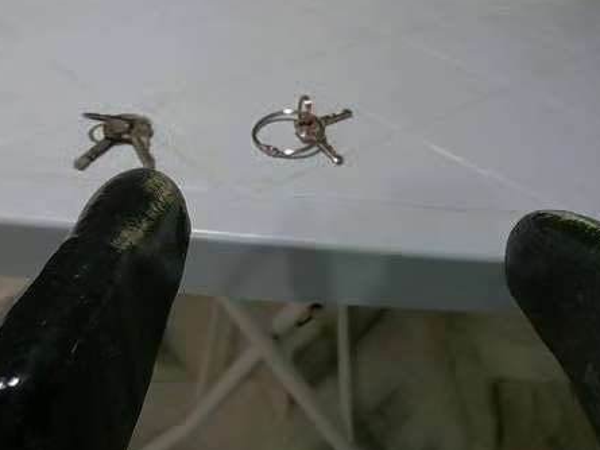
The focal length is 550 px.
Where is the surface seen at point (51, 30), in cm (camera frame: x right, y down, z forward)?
(-18.2, -14.3, 39.6)

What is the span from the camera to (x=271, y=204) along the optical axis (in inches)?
10.61

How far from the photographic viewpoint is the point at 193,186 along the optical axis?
276 millimetres

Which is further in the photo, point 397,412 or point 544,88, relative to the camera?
point 397,412

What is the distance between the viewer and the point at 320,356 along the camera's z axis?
0.979 meters

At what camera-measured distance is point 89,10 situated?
0.428m

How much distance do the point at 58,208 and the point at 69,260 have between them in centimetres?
20.7

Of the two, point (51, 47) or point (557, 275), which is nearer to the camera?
point (557, 275)

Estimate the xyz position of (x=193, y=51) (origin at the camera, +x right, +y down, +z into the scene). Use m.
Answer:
(-0.076, -0.124, 0.385)

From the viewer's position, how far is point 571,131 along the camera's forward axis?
34.1 centimetres

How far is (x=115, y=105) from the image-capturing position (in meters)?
0.326

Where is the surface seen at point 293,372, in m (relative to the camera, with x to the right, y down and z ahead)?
(-0.008, 0.171, 0.653)

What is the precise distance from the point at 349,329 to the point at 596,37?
0.684 metres

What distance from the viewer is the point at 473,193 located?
0.285 m

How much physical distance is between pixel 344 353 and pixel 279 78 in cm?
58.1

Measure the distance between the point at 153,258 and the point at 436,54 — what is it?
380 millimetres

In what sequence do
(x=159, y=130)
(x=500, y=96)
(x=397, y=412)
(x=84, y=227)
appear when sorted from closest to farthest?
(x=84, y=227), (x=159, y=130), (x=500, y=96), (x=397, y=412)

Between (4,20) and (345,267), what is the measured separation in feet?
1.083

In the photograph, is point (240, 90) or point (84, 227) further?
point (240, 90)

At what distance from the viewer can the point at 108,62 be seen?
364 mm

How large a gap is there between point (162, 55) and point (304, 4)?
15.6 centimetres

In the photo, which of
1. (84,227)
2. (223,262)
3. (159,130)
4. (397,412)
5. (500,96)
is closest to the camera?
(84,227)

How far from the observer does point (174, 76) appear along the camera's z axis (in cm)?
35.7
